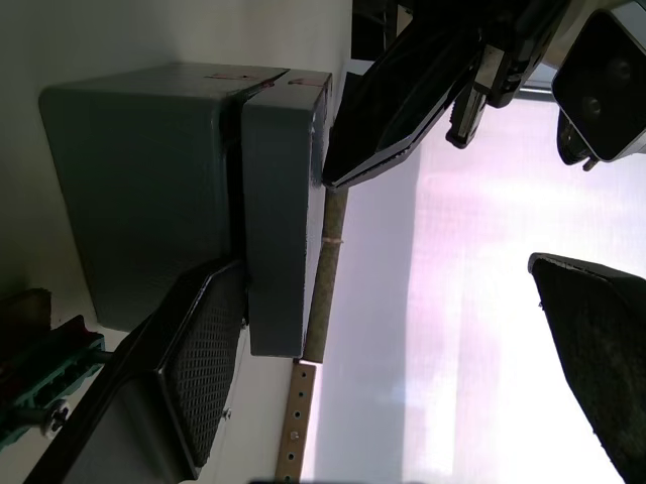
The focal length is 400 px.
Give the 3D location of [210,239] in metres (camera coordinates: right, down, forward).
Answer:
(-0.026, 0.000, 0.094)

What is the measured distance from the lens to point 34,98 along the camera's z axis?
8.2 centimetres

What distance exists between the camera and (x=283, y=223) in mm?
91

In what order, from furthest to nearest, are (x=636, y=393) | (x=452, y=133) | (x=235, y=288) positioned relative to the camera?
(x=452, y=133), (x=235, y=288), (x=636, y=393)

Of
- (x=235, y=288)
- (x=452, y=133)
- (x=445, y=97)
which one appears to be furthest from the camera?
(x=452, y=133)

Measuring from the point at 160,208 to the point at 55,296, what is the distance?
35 millimetres

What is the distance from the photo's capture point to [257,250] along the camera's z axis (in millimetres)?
92

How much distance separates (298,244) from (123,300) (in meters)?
0.048

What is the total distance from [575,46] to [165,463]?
0.166 m

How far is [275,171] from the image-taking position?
0.270 ft

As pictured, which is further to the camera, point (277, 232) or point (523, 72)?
point (523, 72)

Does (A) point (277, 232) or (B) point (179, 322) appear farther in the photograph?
(A) point (277, 232)

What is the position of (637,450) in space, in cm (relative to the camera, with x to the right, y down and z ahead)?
(5.1, 3.4, 6.2)

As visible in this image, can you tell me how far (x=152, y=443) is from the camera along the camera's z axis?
6.0 cm

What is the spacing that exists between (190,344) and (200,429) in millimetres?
18

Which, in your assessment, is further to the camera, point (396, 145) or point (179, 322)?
point (396, 145)

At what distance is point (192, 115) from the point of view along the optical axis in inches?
3.18

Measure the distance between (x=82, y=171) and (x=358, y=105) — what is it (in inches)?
2.93

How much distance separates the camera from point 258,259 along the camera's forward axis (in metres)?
0.093

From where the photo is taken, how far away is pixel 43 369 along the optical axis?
3.19 inches

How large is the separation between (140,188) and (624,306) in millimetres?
97

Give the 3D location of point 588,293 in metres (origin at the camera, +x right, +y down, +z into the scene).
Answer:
(0.052, 0.011, 0.075)

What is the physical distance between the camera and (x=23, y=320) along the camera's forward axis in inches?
3.26
